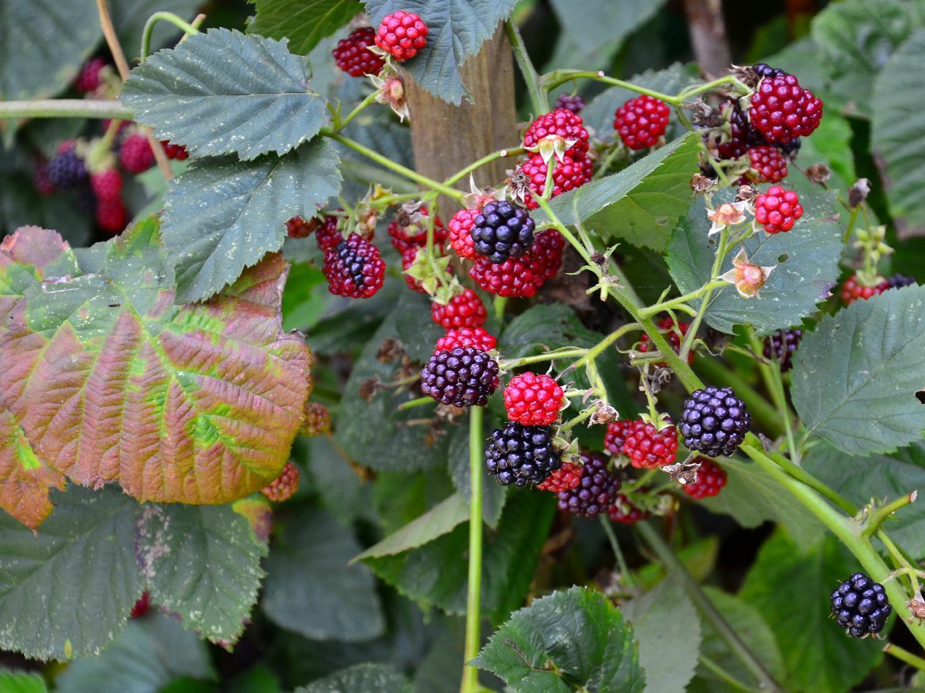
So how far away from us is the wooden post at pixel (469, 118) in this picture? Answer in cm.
43.4
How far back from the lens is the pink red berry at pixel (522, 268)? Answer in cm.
39.6
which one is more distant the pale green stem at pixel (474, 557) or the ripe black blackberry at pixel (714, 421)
pale green stem
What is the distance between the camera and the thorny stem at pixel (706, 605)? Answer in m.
0.506
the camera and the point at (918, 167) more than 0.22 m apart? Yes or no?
Yes
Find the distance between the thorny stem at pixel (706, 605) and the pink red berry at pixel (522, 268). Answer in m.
0.179
